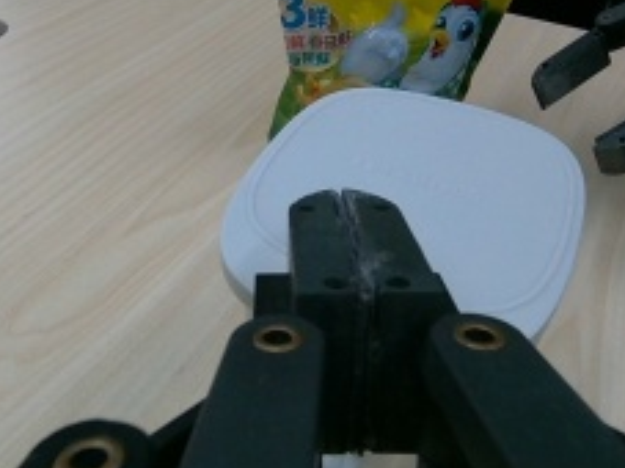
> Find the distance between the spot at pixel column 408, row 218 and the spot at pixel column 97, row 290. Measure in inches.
Approximately 7.3 in.
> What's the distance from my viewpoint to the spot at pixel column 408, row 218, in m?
Approximately 0.116 m.
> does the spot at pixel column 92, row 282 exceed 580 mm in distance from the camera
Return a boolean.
False
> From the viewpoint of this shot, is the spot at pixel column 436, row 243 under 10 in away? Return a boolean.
True
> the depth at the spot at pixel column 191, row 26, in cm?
Approximately 45.0 cm.
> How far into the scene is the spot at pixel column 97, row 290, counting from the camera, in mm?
Approximately 260 mm.
